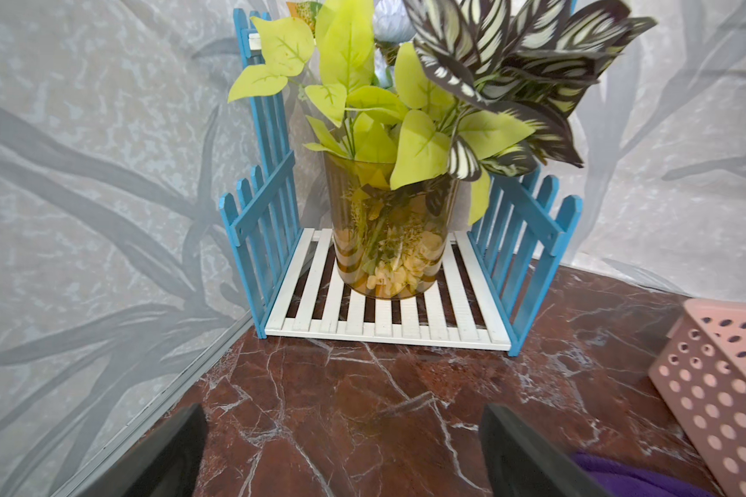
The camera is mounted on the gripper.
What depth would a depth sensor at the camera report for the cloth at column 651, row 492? 192 mm
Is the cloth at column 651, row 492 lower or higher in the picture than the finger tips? lower
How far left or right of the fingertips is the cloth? right: 206 mm
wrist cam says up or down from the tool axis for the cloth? down
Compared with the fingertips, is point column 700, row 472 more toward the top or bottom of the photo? bottom
